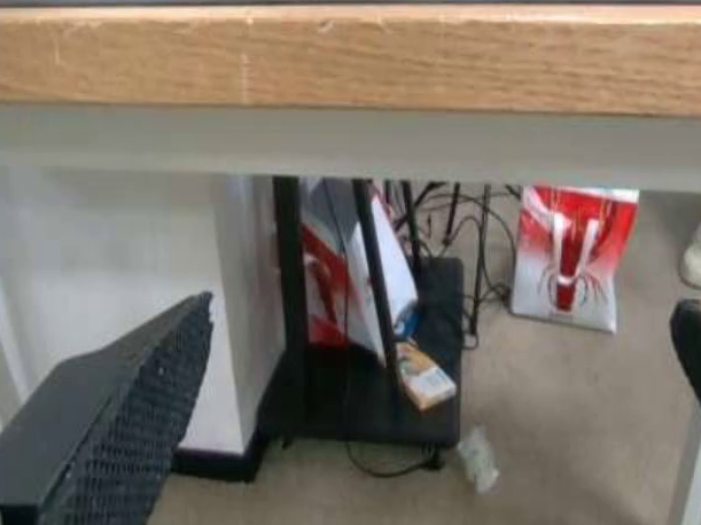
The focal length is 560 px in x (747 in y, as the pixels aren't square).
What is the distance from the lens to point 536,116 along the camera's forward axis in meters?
0.18

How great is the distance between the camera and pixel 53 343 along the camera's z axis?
1.12m

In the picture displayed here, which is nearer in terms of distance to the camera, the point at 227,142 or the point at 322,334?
the point at 227,142

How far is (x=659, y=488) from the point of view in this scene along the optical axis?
1.07m

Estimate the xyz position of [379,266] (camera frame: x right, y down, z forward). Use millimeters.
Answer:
(60, 9, 1156)

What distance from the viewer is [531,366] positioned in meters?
1.39

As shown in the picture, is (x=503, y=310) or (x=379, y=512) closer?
(x=379, y=512)

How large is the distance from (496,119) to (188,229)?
0.89m

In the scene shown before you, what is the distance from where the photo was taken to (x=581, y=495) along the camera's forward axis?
1.07 m

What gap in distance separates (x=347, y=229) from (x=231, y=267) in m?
0.29

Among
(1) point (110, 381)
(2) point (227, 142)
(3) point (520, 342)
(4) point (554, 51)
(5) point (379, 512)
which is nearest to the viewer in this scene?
(1) point (110, 381)

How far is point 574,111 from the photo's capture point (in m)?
0.17

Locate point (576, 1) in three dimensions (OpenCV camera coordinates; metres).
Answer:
(0.077, -0.067, 0.186)

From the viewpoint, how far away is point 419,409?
3.885ft

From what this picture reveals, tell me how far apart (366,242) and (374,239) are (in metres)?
0.02

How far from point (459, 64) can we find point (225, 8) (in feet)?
0.28

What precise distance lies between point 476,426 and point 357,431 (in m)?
0.28

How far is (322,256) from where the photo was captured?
127.1cm

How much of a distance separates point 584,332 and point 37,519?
1.58 meters

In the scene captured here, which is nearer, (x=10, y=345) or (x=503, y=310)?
(x=10, y=345)

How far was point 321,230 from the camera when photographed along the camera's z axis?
1.25 metres

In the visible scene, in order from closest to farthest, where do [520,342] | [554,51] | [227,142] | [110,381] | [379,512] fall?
[110,381]
[554,51]
[227,142]
[379,512]
[520,342]

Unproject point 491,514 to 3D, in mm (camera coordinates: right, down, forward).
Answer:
(273, 368, 1049)
